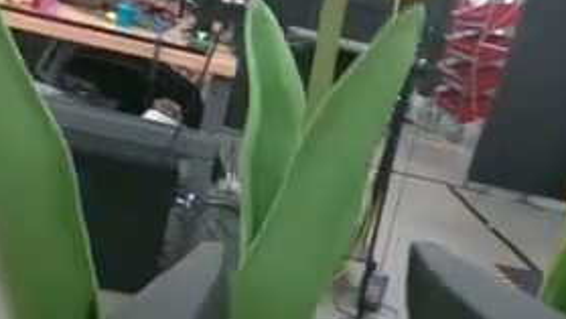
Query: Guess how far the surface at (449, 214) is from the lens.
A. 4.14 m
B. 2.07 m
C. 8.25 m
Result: A
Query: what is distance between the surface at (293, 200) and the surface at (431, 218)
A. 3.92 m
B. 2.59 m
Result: A
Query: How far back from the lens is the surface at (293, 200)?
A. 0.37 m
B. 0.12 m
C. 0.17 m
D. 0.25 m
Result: B
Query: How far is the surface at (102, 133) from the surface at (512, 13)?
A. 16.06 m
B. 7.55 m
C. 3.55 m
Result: C
